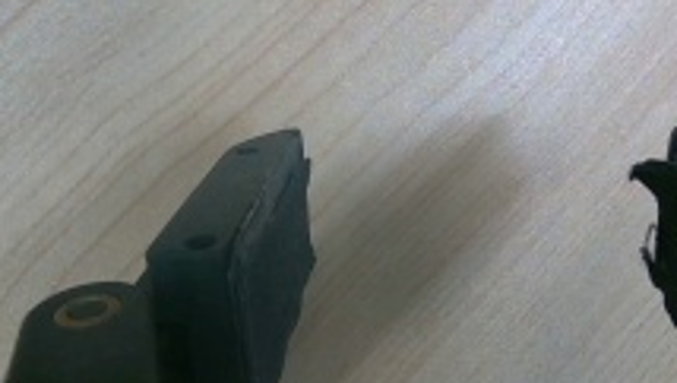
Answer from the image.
Operator: Depth estimate for point column 124, row 87, please. Answer in cm. No need to be exact.
Robot: ~12 cm
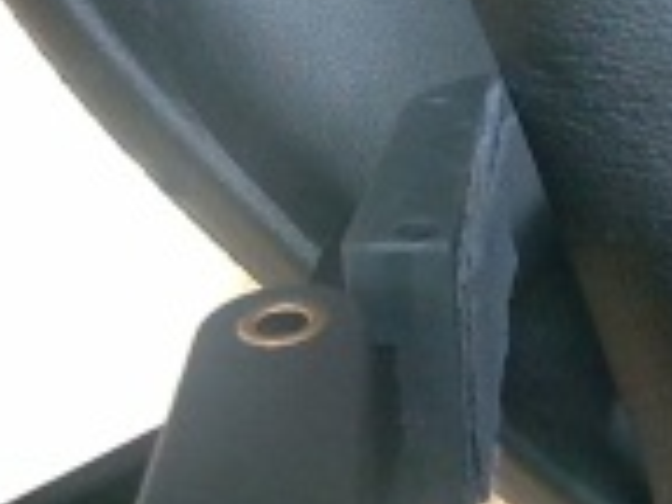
Operator: Depth estimate for point column 380, row 81, please. Answer in cm. No need to be exact.
Robot: ~13 cm
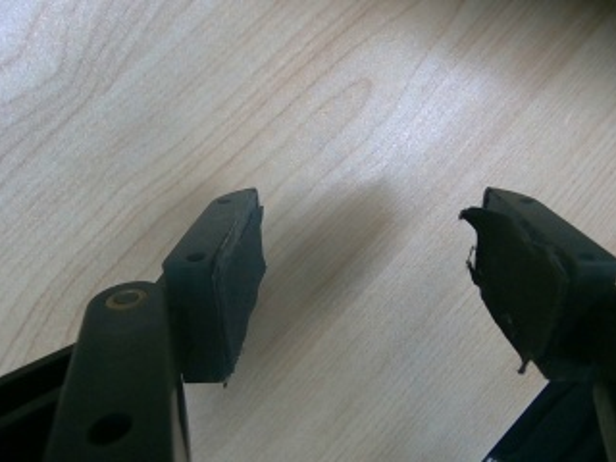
Operator: Depth estimate for point column 486, row 216, please. Answer in cm. No need to be exact.
Robot: ~10 cm
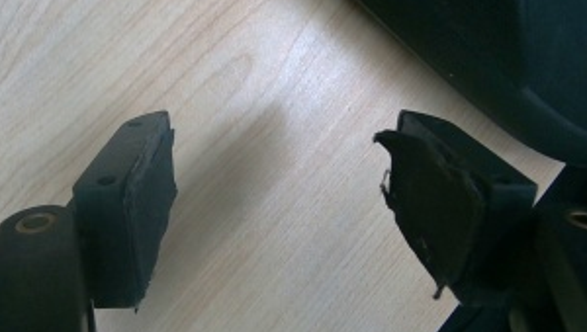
Operator: Depth estimate for point column 458, row 217, please. Answer in cm. No need to be exact.
Robot: ~8 cm
